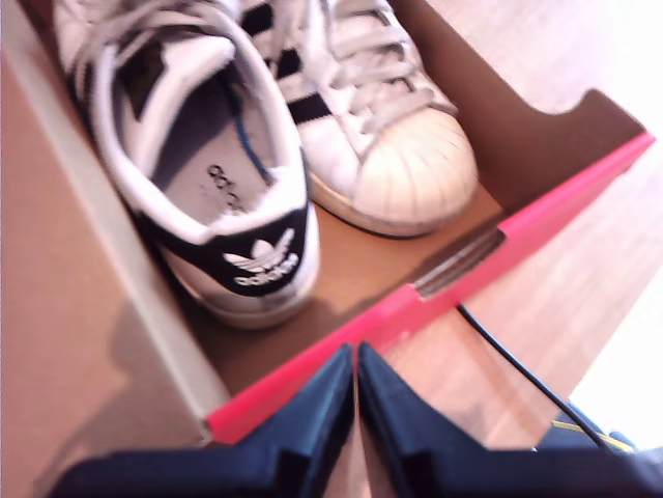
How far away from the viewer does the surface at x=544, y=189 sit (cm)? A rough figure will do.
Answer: 28 cm
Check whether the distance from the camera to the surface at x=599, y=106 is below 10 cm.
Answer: No
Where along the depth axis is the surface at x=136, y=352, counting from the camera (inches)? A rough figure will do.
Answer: 6 in
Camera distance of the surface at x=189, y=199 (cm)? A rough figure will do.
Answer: 29 cm
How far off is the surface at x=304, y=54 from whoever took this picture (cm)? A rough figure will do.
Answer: 25 cm
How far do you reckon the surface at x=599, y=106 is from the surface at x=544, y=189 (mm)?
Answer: 62 mm
